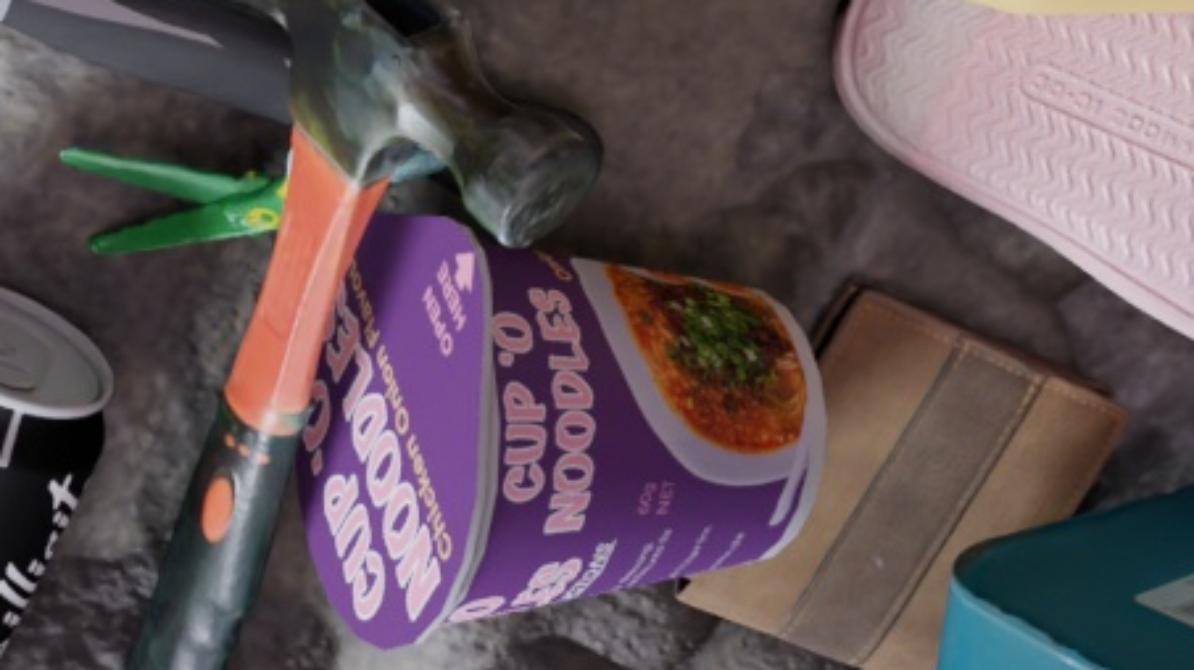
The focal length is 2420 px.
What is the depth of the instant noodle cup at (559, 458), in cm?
69.3
